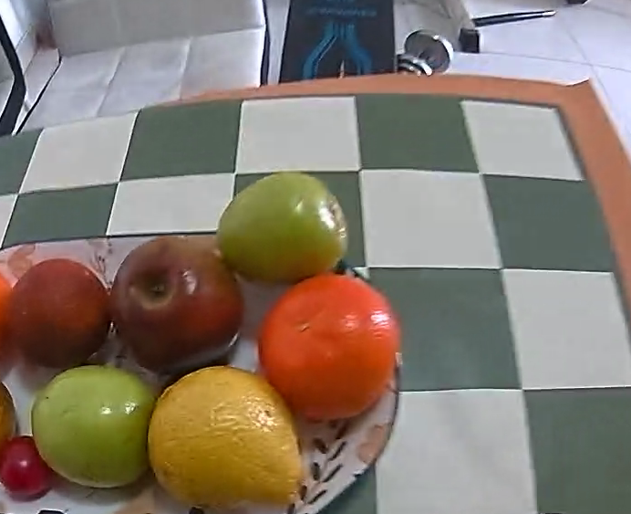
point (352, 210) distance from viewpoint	34.1 centimeters
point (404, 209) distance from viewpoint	34.1 centimeters
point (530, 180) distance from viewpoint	35.5 centimeters
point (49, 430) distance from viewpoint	21.4 centimeters
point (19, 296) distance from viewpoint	24.9 centimeters
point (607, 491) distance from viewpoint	24.0 centimeters
